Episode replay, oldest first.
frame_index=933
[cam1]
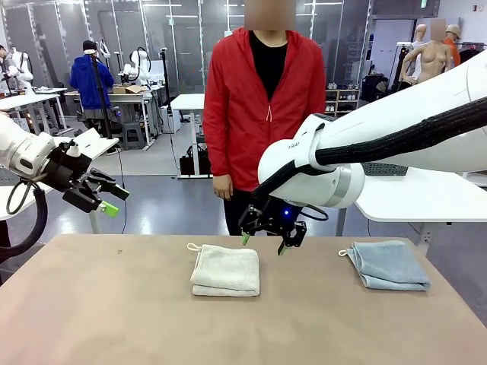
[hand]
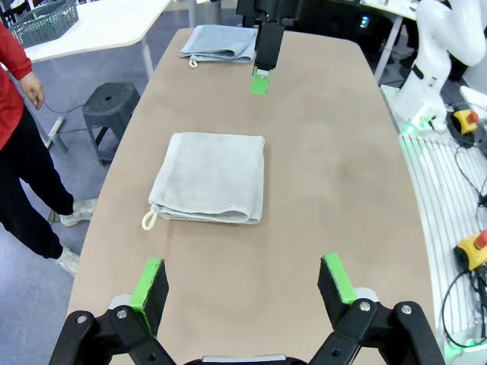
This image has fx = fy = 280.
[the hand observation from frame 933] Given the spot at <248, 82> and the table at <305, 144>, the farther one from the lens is the spot at <248, 82>.
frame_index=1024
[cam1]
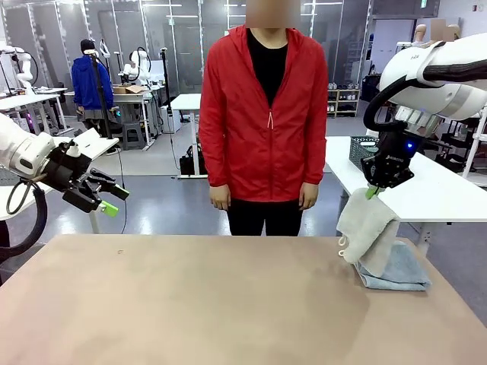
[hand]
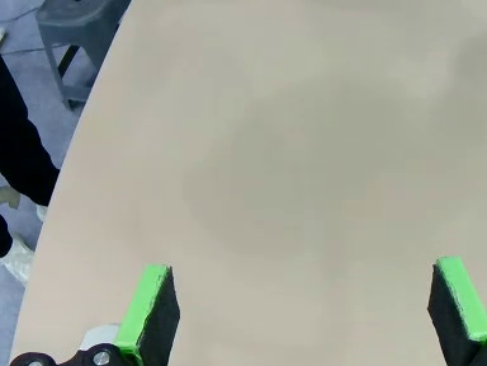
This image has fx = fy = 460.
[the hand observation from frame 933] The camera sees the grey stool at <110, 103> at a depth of 1.275 m.
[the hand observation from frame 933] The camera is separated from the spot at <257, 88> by 0.385 m.
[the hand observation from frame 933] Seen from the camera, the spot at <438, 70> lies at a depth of 0.596 m.
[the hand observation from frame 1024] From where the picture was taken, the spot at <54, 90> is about 1.731 m away.
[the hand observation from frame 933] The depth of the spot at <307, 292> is 0.378 m.
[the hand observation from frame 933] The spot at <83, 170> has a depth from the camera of 1.571 m.
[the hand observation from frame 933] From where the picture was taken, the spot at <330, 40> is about 0.777 m away.
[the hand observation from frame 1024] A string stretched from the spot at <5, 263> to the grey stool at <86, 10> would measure 0.790 m.
